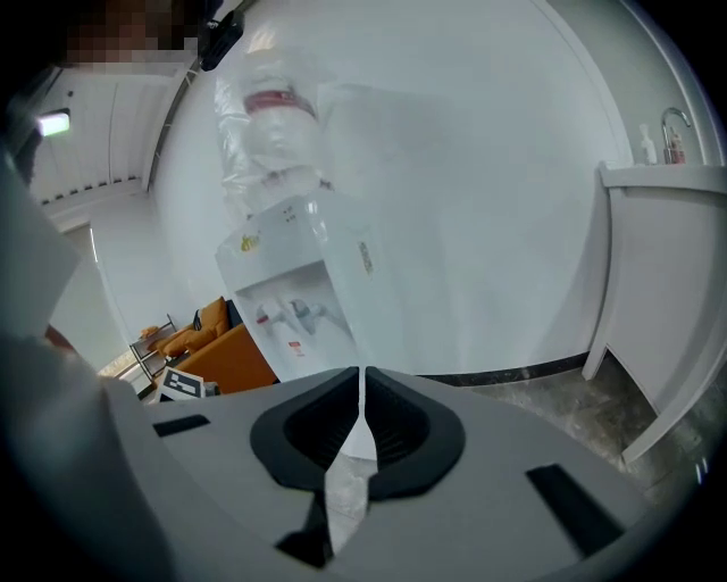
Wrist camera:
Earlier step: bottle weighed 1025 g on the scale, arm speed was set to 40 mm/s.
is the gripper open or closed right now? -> It looks closed, or very nearly so, with the fingers together.
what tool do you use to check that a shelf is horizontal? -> A spirit level
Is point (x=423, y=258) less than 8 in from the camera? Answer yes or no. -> No.
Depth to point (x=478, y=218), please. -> Around 15.3 in.
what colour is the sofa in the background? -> Orange-brown
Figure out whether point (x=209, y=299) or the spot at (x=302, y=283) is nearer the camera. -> The spot at (x=302, y=283).
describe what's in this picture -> A fisheye view over a grey and black gripper shows a white water dispenser with a plastic-wrapped bottle on top against a white wall, with an orange sofa to the left and a counter with a tap to the right.
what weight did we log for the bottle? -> 1025 g
